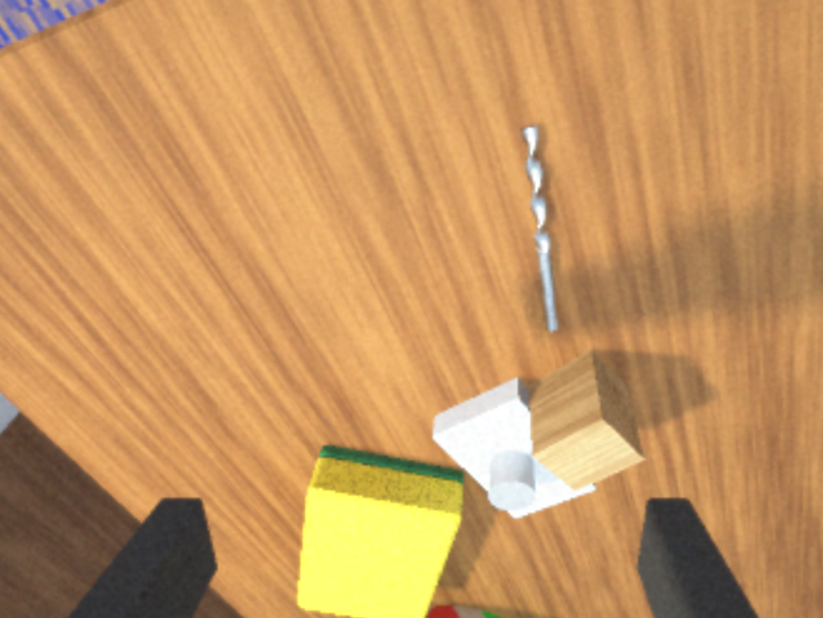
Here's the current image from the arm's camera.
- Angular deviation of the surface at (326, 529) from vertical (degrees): 90
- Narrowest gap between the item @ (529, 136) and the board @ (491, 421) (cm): 2.7
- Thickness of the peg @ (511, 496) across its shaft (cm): 1.8
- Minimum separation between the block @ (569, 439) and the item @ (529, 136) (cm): 1.7
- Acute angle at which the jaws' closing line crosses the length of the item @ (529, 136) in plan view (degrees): 80
